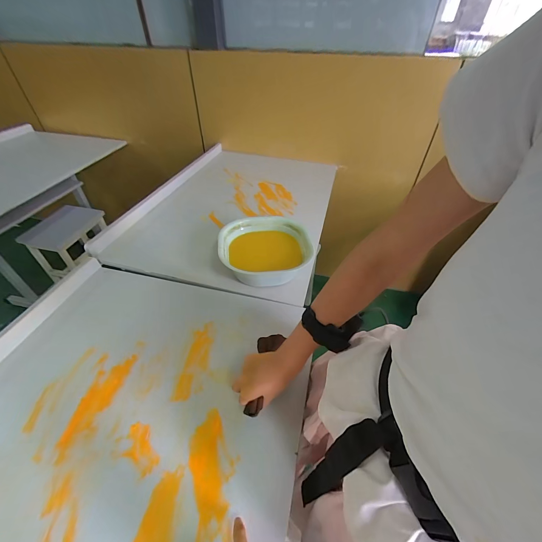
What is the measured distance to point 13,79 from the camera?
154.8cm

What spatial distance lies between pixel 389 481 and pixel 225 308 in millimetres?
458

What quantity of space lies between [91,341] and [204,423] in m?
0.302

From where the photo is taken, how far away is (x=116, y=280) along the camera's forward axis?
0.695 m

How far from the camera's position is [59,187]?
1462 millimetres

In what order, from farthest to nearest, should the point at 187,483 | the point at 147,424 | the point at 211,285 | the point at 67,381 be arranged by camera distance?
the point at 211,285 → the point at 67,381 → the point at 147,424 → the point at 187,483

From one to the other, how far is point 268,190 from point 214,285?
59.1cm

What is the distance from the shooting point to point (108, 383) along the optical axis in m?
0.496

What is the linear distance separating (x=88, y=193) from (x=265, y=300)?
5.413ft

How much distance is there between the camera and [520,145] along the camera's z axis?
0.155 meters

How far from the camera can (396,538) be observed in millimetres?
229

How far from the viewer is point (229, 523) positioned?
1.199ft

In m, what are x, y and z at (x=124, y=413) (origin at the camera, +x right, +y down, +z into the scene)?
(-0.256, 0.248, 0.459)

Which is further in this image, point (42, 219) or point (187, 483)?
point (42, 219)

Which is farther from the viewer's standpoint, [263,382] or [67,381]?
[67,381]

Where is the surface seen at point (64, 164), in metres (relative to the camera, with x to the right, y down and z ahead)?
(-1.376, -0.713, 1.755)

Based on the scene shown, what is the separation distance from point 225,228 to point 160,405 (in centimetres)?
44.8

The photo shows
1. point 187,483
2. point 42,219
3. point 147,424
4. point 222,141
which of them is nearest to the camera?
point 187,483

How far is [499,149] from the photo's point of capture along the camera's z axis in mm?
162

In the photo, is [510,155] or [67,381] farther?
[67,381]

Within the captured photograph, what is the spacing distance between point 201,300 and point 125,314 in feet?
0.569

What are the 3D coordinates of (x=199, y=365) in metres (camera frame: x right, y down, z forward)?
(-0.143, 0.188, 0.526)

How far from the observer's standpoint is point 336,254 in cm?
149.5
